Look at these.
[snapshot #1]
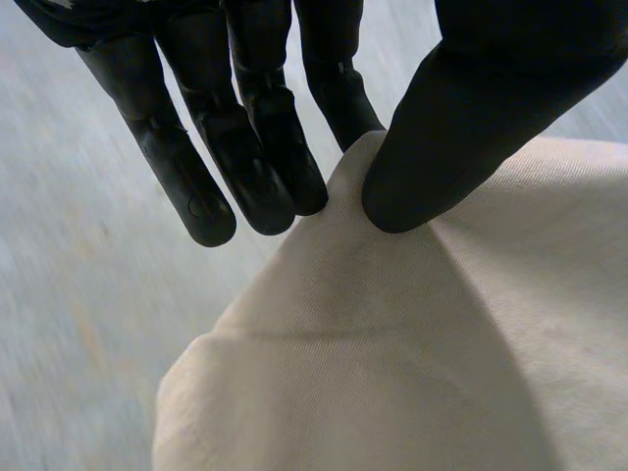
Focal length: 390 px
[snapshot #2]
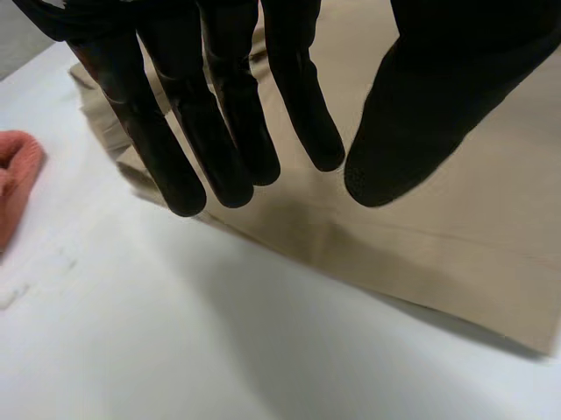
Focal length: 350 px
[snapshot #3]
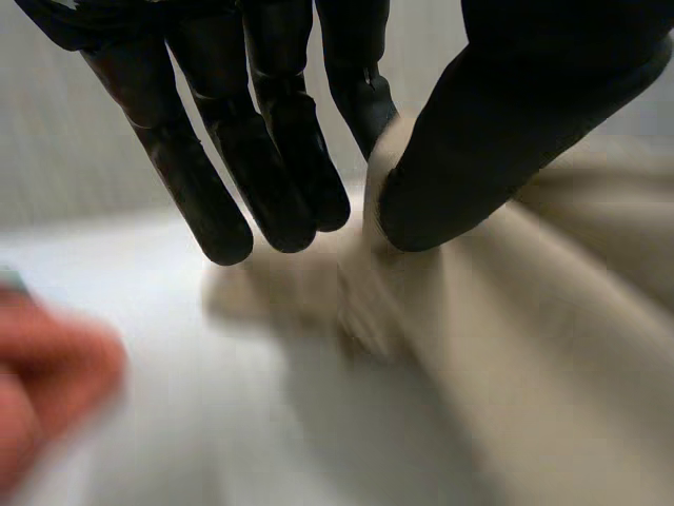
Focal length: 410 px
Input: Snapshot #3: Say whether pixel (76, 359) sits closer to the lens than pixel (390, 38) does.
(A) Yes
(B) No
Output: (A) Yes
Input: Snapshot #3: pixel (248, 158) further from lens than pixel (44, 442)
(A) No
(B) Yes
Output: (A) No
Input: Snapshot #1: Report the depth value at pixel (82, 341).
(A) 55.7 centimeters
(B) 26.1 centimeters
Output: (A) 55.7 centimeters
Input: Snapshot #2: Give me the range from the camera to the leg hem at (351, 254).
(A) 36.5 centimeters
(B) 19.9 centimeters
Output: (B) 19.9 centimeters
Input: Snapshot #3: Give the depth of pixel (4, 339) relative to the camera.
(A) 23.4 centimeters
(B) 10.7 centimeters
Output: (A) 23.4 centimeters
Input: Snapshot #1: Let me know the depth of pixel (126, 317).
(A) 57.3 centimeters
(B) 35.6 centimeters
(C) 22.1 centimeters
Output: (A) 57.3 centimeters
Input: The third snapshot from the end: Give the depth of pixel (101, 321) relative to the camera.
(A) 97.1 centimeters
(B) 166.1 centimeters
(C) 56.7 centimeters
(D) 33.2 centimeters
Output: (C) 56.7 centimeters
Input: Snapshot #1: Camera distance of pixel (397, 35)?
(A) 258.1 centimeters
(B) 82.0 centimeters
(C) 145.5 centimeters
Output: (B) 82.0 centimeters
